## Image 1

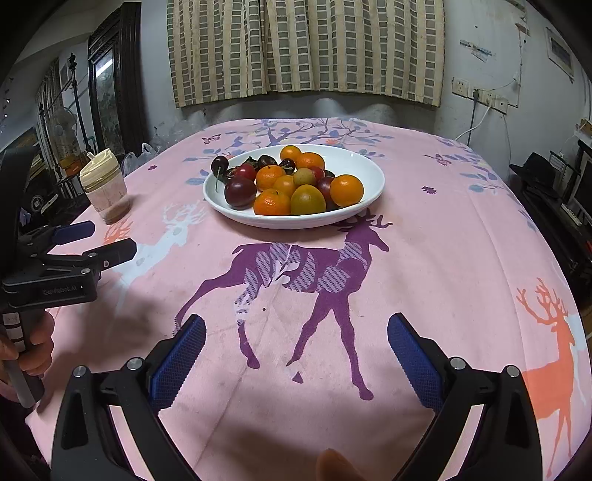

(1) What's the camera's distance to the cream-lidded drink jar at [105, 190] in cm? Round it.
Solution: Depth: 27 cm.
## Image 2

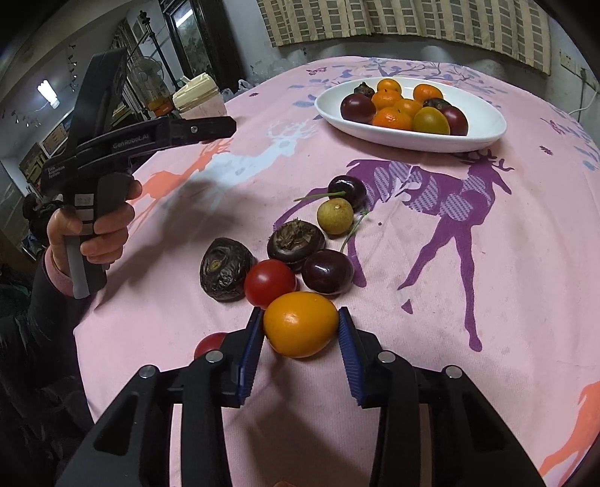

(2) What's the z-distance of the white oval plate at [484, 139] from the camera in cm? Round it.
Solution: Estimated at 14 cm.
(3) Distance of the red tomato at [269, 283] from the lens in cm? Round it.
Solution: 13 cm, roughly.
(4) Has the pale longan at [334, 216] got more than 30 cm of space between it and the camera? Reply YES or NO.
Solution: NO.
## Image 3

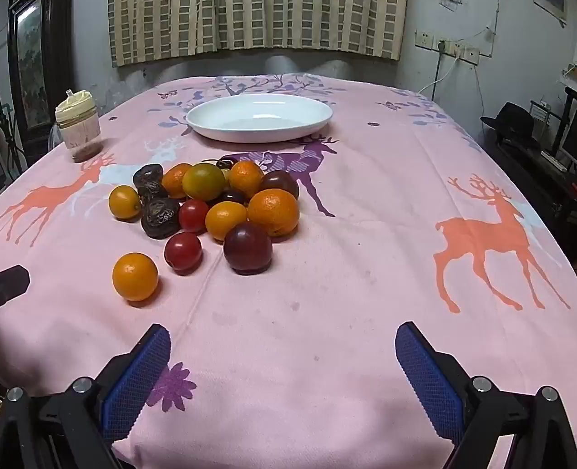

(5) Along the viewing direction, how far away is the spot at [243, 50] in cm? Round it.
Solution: Looks like 110 cm.
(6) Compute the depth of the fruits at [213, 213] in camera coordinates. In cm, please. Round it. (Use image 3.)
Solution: Somewhere near 24 cm.
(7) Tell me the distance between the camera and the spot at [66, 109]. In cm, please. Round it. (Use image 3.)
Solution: About 33 cm from the camera.
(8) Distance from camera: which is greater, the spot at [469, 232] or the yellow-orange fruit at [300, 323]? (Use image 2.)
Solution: It's the spot at [469, 232].
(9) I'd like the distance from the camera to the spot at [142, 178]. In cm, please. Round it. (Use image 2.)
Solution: 36 cm.
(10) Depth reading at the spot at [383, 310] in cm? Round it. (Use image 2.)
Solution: The camera is 12 cm from the spot at [383, 310].
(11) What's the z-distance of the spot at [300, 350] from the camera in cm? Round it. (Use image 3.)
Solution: About 16 cm from the camera.
